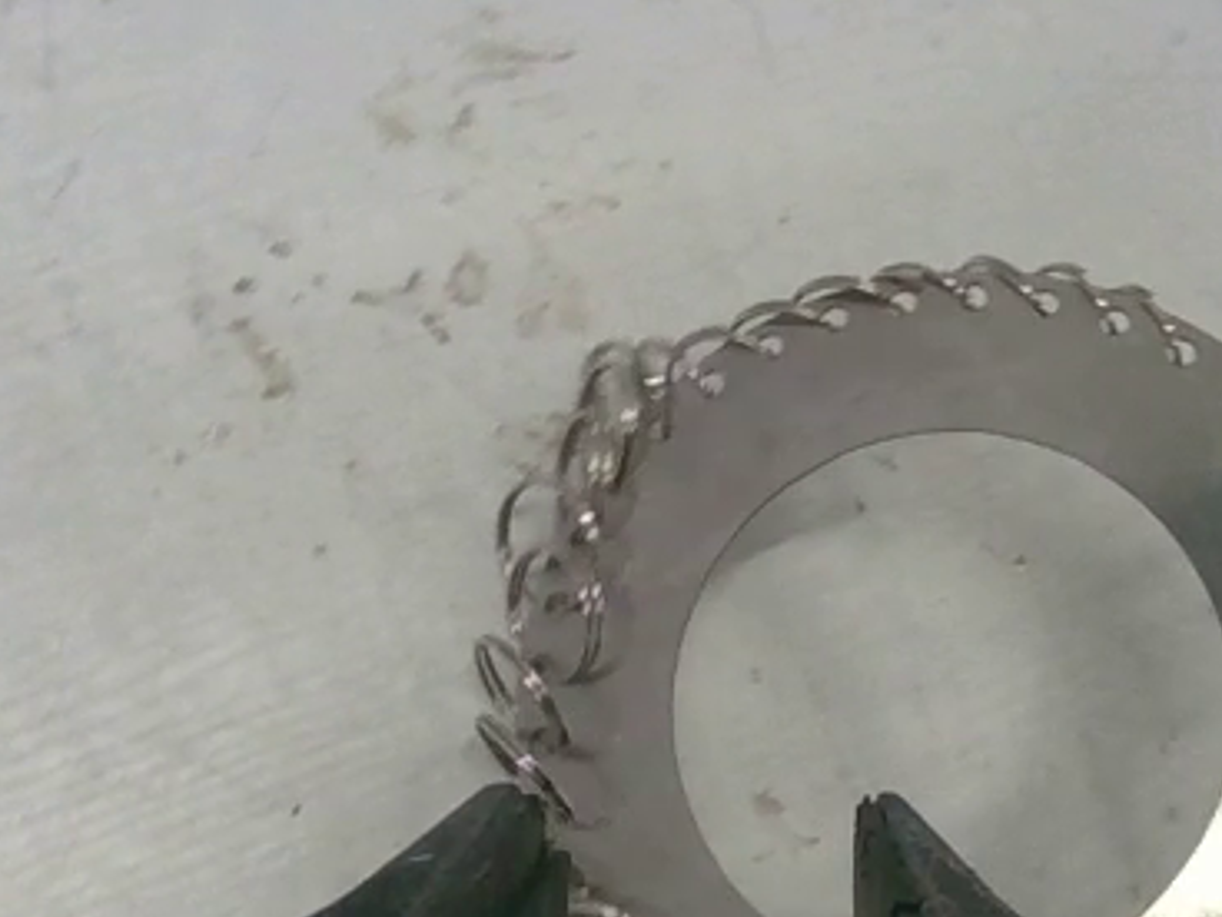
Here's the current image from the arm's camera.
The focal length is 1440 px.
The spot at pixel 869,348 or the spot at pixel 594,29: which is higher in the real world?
The spot at pixel 869,348 is higher.

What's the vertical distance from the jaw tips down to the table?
The tips are 9 centimeters up.

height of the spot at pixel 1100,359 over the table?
It's 6 centimeters up.

